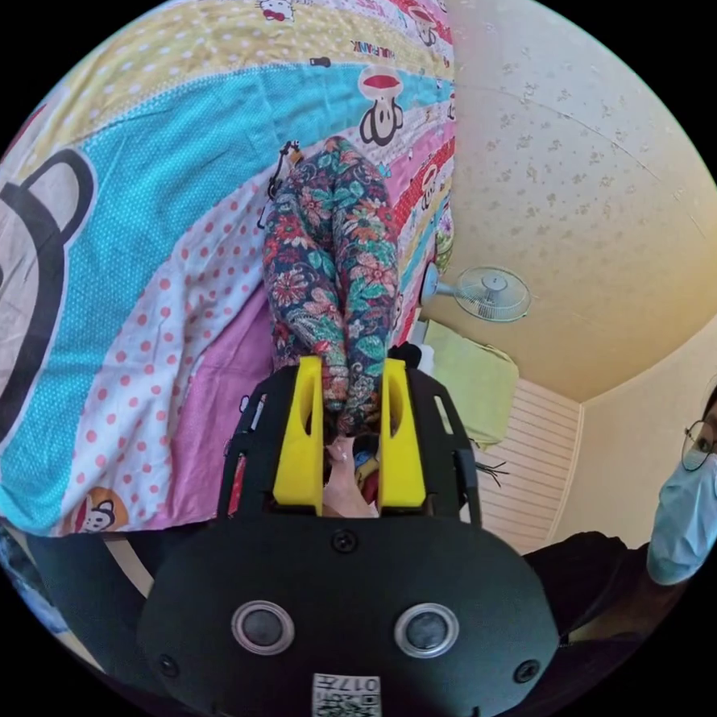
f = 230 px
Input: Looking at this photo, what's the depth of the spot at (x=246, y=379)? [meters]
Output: 0.22 m
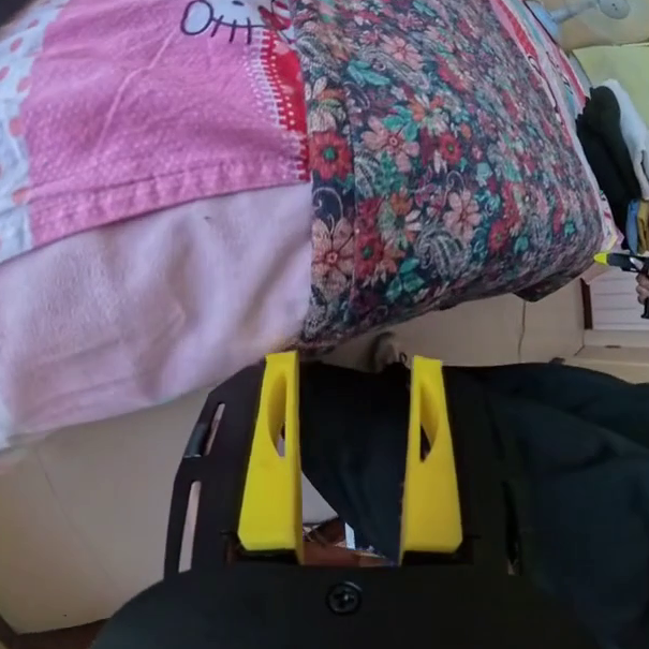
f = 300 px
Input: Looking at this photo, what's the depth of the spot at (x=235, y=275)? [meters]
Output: 0.12 m
